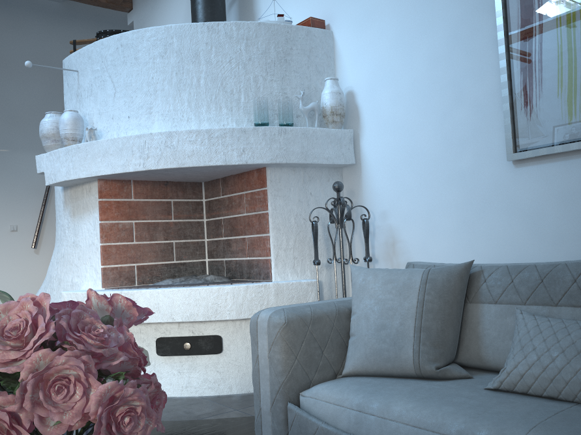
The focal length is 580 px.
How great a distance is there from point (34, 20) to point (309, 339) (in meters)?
6.74

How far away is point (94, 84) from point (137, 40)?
0.45m

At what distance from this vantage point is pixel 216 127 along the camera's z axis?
360 cm

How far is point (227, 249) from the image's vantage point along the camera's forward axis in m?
3.95

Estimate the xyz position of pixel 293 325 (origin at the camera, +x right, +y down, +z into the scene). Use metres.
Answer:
(0.01, 0.43, 2.30)

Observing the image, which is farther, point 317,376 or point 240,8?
point 240,8

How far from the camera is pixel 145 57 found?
12.0ft

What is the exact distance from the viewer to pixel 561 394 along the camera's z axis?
1765 millimetres

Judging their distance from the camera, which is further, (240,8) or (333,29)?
(240,8)

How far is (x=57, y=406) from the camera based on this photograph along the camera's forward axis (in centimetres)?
51

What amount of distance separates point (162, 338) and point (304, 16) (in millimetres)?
2439

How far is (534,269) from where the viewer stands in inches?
84.4

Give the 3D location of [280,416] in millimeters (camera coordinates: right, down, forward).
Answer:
(-39, 784, 2274)

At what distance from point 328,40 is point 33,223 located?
492 centimetres

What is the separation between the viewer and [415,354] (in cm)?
214

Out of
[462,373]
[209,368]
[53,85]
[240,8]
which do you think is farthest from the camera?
[53,85]

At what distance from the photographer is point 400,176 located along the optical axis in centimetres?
346

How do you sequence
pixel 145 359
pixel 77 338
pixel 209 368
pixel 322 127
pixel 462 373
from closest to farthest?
pixel 77 338, pixel 145 359, pixel 462 373, pixel 209 368, pixel 322 127

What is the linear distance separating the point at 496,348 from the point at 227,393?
1840 mm

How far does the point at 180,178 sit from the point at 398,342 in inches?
86.0

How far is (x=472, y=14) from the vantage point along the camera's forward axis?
3.06 m

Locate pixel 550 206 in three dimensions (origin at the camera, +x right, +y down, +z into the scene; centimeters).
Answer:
(122, -5, 273)

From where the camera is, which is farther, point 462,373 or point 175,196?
point 175,196
